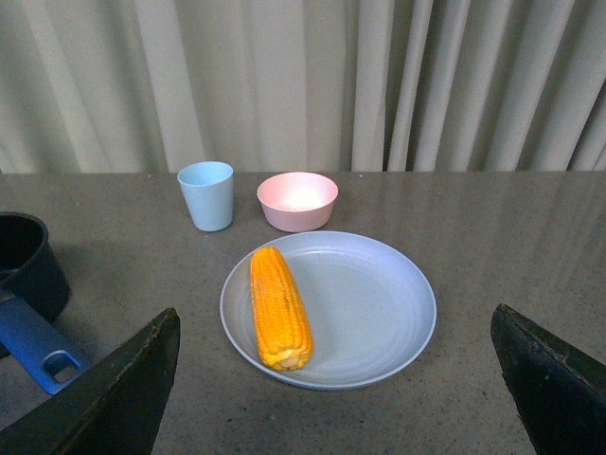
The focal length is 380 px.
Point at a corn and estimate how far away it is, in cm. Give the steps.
Position in the image: (279, 305)
Edges: (251, 313), (303, 304)
Apparent size = √((303 - 251)² + (313 - 304)²) = 53 px
Physical size ≈ 5.1 cm
Depth = focal length · physical size / apparent size = 380 · 5.1 / 53 = 36.6 cm
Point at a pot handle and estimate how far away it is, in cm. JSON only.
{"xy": [33, 345], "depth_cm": 27.0}
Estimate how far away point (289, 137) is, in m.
0.673
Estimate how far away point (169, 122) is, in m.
0.656
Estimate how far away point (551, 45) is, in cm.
57.9
